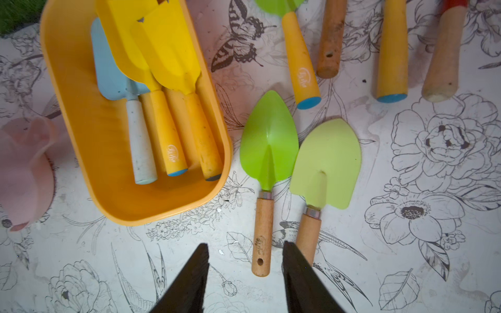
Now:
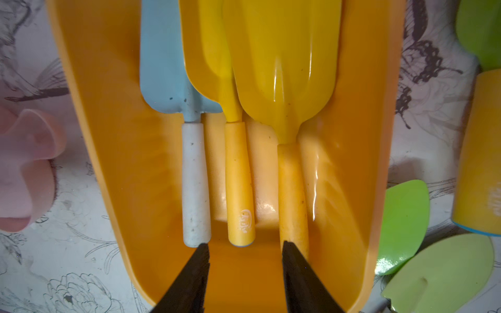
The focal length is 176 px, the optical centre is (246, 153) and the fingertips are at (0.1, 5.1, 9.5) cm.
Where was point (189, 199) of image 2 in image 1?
[134, 147]
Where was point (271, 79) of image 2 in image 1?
[171, 61]
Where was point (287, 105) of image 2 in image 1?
[185, 74]
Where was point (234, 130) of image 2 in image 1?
[154, 95]
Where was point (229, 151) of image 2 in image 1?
[154, 110]
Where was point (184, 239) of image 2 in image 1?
[135, 179]
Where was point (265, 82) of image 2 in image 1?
[169, 64]
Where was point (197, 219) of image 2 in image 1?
[141, 160]
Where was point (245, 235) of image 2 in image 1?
[174, 164]
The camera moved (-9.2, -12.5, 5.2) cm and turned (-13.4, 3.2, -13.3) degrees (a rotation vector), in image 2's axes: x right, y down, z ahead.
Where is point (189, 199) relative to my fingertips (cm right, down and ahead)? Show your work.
Match in image 1: (134, 147)
Lens distortion: small
Corrected for the turn = (134, 147) rotated by (13.4, -3.2, 13.3) degrees = (123, 74)
Shift in y = 74 - 199 = -125 px
Pixels from centre = 74 - 153 = -79 px
Depth = (focal length * move down - pixels from centre * move ahead) / shift = (176 * (-12.5) - (-79) * 5.2) / (-125) = (-2200 - (-410.8)) / (-125) = -1789.2 / (-125) = 14.3 cm
Right of the camera: about -4.6 cm
Down from the camera: about 3.4 cm
From the fingertips = (right, down, depth) - fingertips = (-4.6, 3.4, 14.3) - (0.1, 5.1, 9.5) = (-4.7, -1.7, 4.8) cm
Is that point where the fingertips would close? no
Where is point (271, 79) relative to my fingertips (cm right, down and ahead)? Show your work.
Match in image 1: (171, 61)
Lens distortion: small
Corrected for the turn = (171, 61) rotated by (13.4, -3.2, 13.3) degrees = (177, -24)
Shift in y = -24 - 79 = -103 px
Pixels from centre = -24 - 153 = -177 px
Depth = (focal length * move down - pixels from centre * move ahead) / shift = (176 * (-12.5) - (-177) * 5.2) / (-103) = (-2200 - (-920.4)) / (-103) = -1279.6 / (-103) = 12.4 cm
Right of the camera: about 1.8 cm
Down from the camera: about -4.9 cm
From the fingertips = (right, down, depth) - fingertips = (1.8, -4.9, 12.4) - (0.1, 5.1, 9.5) = (1.7, -10.0, 2.9) cm
Is that point where the fingertips would close? no
